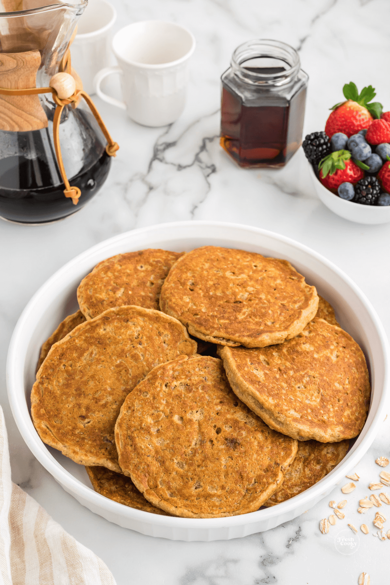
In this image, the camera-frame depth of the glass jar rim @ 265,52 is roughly 62.4 cm.
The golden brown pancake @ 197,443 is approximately 10.1 cm in width.
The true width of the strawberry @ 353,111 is 3.4 cm.
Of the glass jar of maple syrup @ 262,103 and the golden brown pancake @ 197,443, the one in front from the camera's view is the golden brown pancake.
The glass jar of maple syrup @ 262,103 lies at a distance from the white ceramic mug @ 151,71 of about 9.3 cm.
